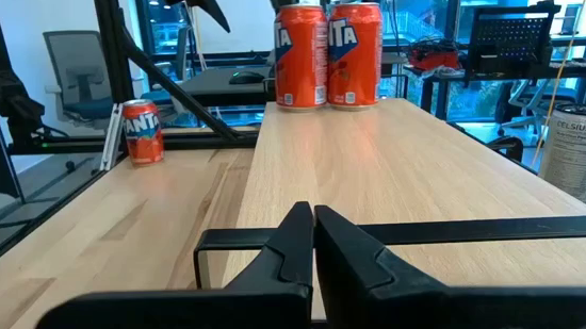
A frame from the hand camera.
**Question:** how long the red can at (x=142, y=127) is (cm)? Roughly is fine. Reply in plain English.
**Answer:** The length of the red can at (x=142, y=127) is about 13cm.

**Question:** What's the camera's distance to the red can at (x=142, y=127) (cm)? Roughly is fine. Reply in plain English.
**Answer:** The camera sees the red can at (x=142, y=127) at a depth of 67cm.

